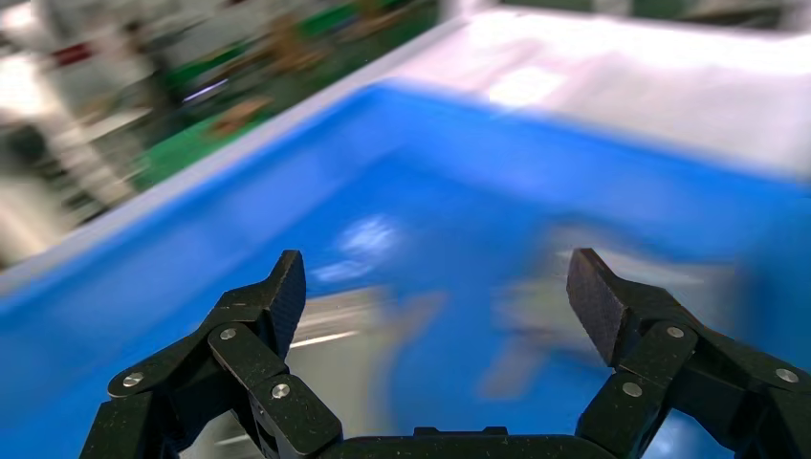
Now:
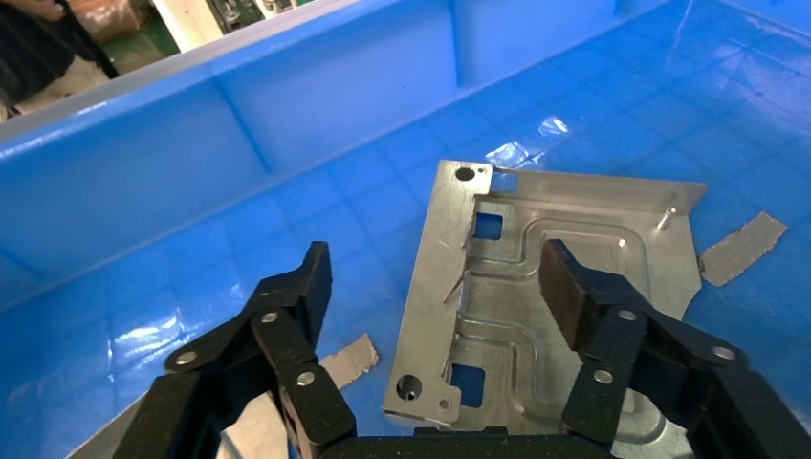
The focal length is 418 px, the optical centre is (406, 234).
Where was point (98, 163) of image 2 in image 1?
out of view
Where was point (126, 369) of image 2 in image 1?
out of view
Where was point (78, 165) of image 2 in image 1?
out of view
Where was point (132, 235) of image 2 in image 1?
out of view
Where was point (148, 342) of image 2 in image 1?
out of view
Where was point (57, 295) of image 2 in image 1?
out of view
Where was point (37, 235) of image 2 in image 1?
out of view
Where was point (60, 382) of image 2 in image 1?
out of view
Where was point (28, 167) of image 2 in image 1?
out of view
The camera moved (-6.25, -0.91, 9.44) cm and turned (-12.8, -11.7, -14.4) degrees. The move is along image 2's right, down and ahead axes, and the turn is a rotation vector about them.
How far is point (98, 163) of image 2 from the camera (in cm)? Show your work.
Same point in image 1: out of view, so can't triangulate
Depth ≈ 26.9 cm
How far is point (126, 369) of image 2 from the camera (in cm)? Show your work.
Same point in image 1: out of view, so can't triangulate
Depth ≈ 26.2 cm
